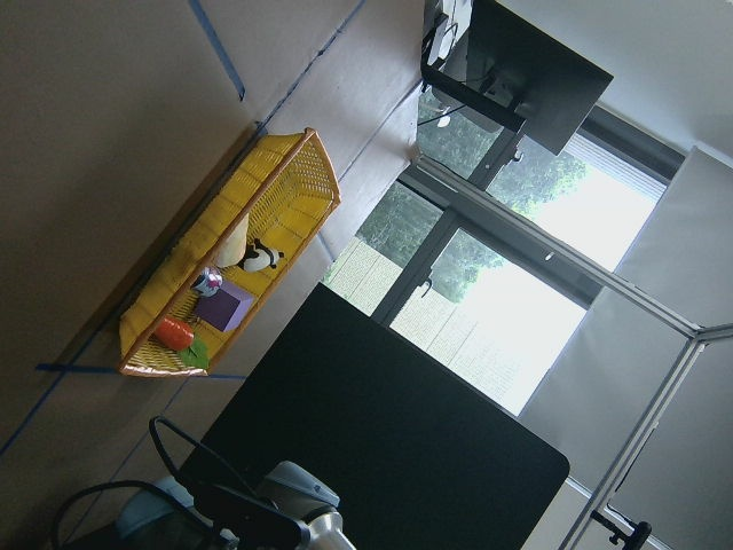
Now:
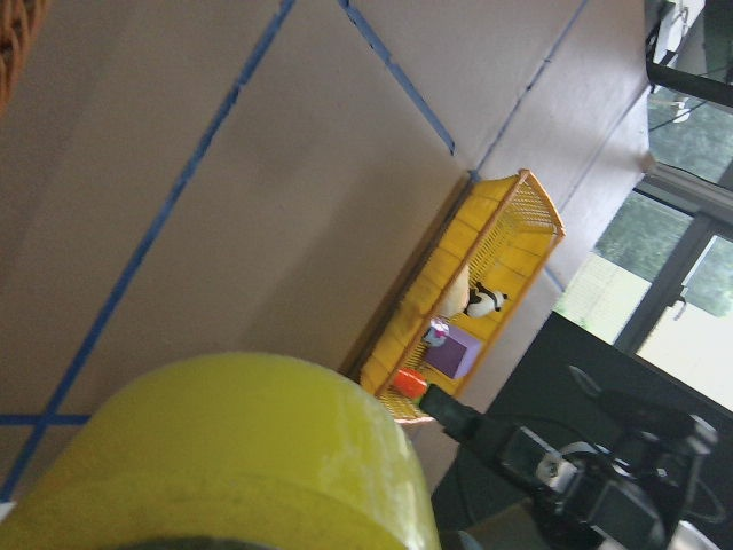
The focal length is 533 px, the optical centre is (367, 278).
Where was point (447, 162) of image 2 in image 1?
[235, 107]
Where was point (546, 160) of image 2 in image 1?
[330, 130]
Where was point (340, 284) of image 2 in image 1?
[107, 217]
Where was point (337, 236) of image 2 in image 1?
[107, 161]
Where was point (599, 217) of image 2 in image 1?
[370, 195]
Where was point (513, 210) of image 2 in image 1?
[296, 171]
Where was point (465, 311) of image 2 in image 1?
[241, 264]
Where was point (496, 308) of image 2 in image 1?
[272, 265]
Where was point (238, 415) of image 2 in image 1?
out of view
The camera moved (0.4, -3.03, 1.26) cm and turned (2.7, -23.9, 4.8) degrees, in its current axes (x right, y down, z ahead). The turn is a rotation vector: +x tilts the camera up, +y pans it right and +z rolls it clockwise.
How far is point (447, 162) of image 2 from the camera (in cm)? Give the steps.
In image 1: (235, 107)
Lens distortion: small
With the camera's turn undone = (235, 107) rotated by (-2.7, 23.9, -4.8) degrees = (448, 140)
Shift in y = 140 - 162 = -22 px
Pixels from centre = 140 - 278 = -138 px
Depth = (focal length · move down - pixels from centre · move ahead) / shift = (533 · (-3.03) - (-138) · 1.26) / (-22) = (-1614.99 - (-173.88)) / (-22) = -1441.11 / (-22) = 65.5 cm
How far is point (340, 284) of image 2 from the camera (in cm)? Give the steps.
In image 1: (107, 217)
Lens distortion: small
With the camera's turn undone = (107, 217) rotated by (-2.7, 23.9, -4.8) degrees = (345, 258)
Shift in y = 258 - 284 = -26 px
Pixels from centre = 258 - 278 = -20 px
Depth = (focal length · move down - pixels from centre · move ahead) / shift = (533 · (-3.03) - (-20) · 1.26) / (-26) = (-1614.99 - (-25.2)) / (-26) = -1589.79 / (-26) = 61.1 cm
